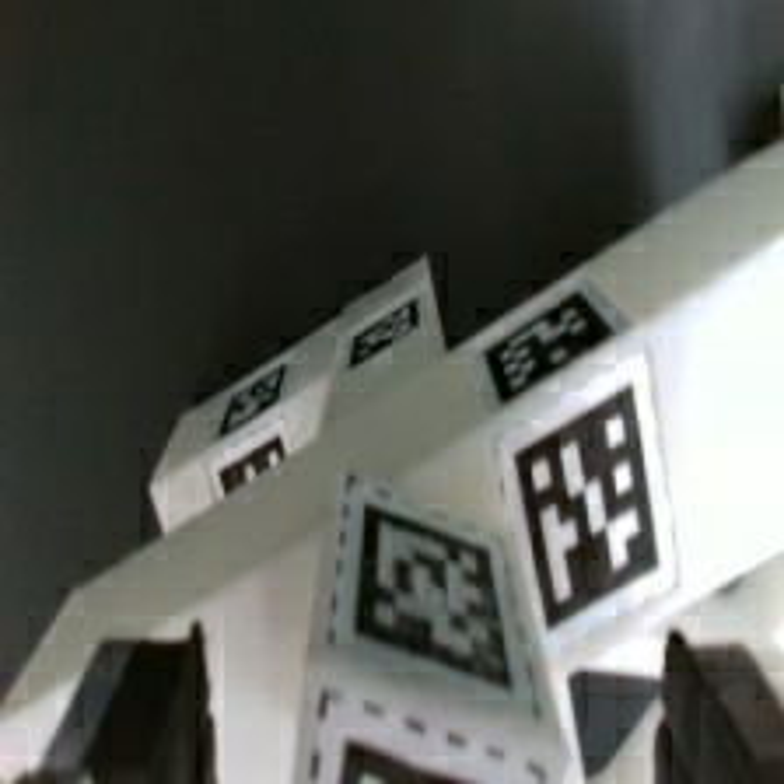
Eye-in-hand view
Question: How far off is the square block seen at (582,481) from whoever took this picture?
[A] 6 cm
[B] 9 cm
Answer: [B]

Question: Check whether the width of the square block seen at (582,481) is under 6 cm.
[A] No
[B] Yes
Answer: [B]

